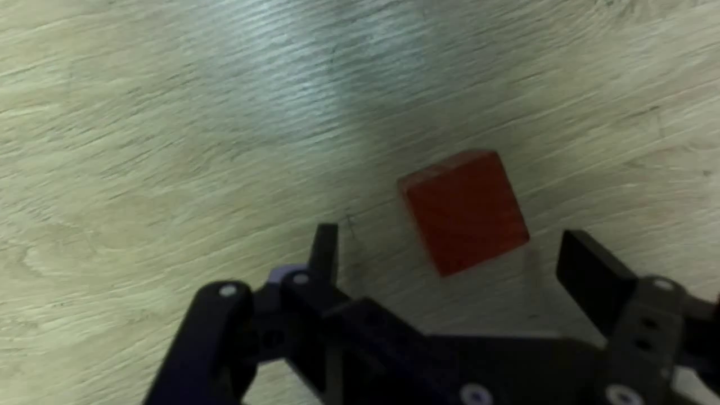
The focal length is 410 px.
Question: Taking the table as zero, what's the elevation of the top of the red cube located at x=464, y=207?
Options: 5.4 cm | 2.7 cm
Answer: 2.7 cm

